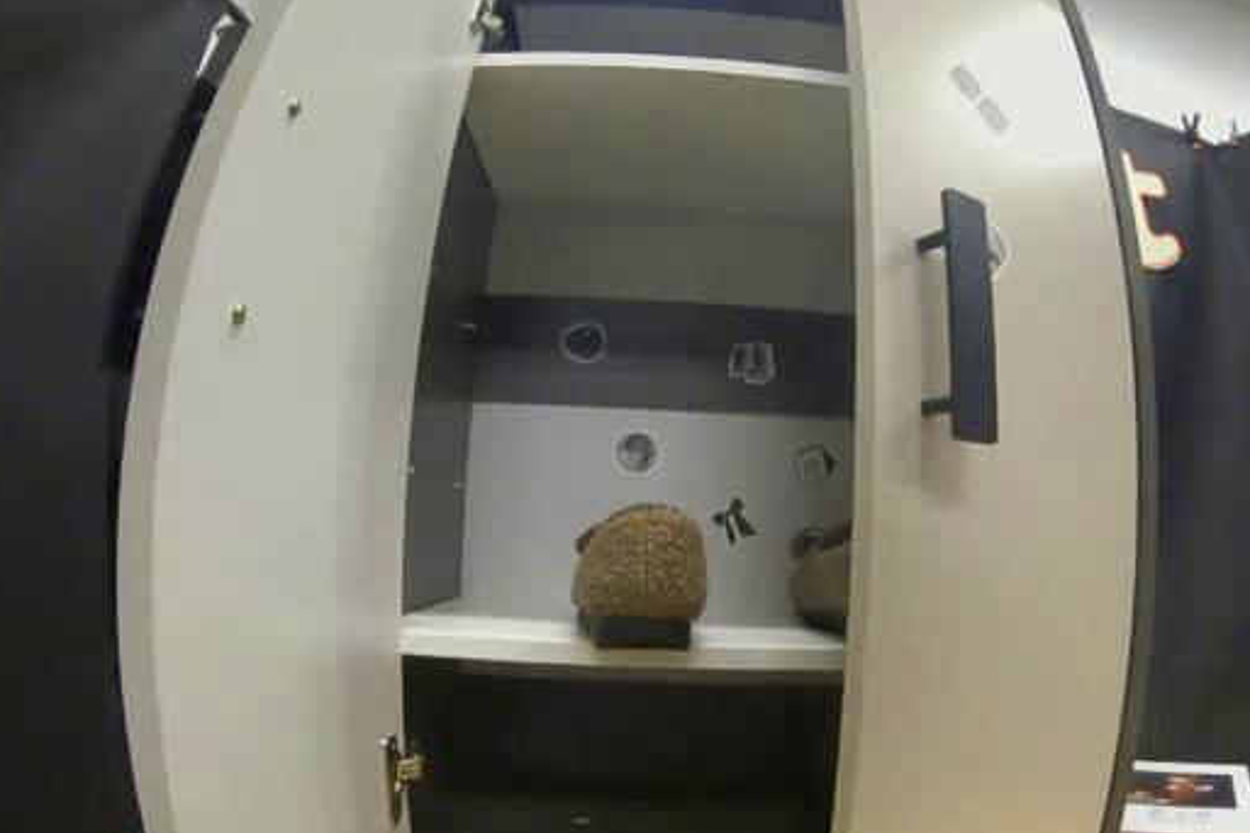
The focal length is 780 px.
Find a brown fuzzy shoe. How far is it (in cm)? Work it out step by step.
Pixel: (644, 546)
Opposite edges: (573, 576), (705, 576)
Size in the image = 705 - 573 = 132 px
Actual size ≈ 7.4 cm
Depth = focal length · actual size / size in the image = 780 · 7.4 / 132 = 43.7 cm
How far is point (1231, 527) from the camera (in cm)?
100.2
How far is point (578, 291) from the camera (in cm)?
72.7
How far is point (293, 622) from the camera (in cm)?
28.8
